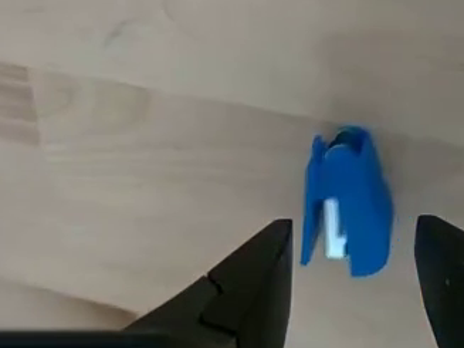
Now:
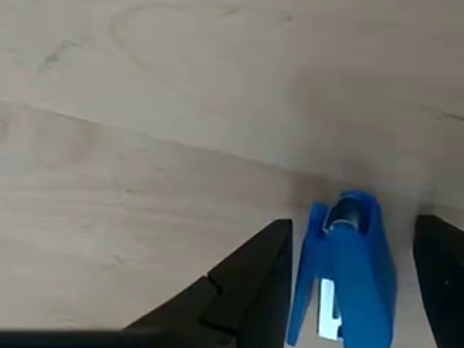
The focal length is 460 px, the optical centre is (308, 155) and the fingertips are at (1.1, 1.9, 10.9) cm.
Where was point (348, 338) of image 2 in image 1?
[353, 254]
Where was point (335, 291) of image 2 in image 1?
[338, 211]
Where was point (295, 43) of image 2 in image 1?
[321, 10]
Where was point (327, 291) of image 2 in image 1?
[331, 213]
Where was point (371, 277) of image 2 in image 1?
[369, 195]
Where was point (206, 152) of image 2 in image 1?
[244, 109]
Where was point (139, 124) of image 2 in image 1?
[187, 87]
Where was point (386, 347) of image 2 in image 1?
[384, 259]
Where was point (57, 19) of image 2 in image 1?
[118, 0]
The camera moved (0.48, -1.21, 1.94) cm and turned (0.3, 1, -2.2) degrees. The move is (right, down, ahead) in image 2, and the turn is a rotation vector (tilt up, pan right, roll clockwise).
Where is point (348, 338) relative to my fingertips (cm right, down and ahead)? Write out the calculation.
In image 1: (353, 254)
Lens distortion: small
Corrected for the turn = (353, 254) rotated by (-0.3, -1, 2.2) degrees = (341, 258)
Parallax in y = 258 - 338 = -80 px
Pixels from centre = 258 - 155 = 103 px
Depth = (focal length * move down - pixels from centre * move ahead) / parallax = (460 * (-1.21) - 103 * 1.94) / (-80) = (-556.6 - 199.82) / (-80) = -756.42 / (-80) = 9.5 cm
Right of the camera = (x - centre x) * depth / focal length = (348 - 308) * 9.5 / 460 = 0.8 cm
Down from the camera = (y - centre y) * depth / focal length = (338 - 155) * 9.5 / 460 = 3.8 cm
From the fingertips = (right, down, depth) - fingertips = (0.8, 3.8, 9.5) - (1.1, 1.9, 10.9) = (-0.3, 1.9, -1.4) cm
Between the fingers? maybe
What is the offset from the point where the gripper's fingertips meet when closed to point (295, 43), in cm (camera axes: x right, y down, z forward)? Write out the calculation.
In image 1: (321, 10)
Lens distortion: small
Corrected for the turn = (321, 10) rotated by (-0.3, -1, 2.2) degrees = (318, 13)
Parallax in y = 13 - 43 = -30 px
Pixels from centre = 13 - 155 = -142 px
Depth = (focal length * move down - pixels from centre * move ahead) / parallax = (460 * (-1.21) - (-142) * 1.94) / (-30) = (-556.6 - (-275.48)) / (-30) = -281.12 / (-30) = 9.4 cm
Right of the camera = (x - centre x) * depth / focal length = (295 - 308) * 9.4 / 460 = -0.3 cm
Down from the camera = (y - centre y) * depth / focal length = (43 - 155) * 9.4 / 460 = -2.3 cm
From the fingertips = (right, down, depth) - fingertips = (-0.3, -2.3, 9.4) - (1.1, 1.9, 10.9) = (-1.4, -4.2, -1.5) cm
Between the fingers? no
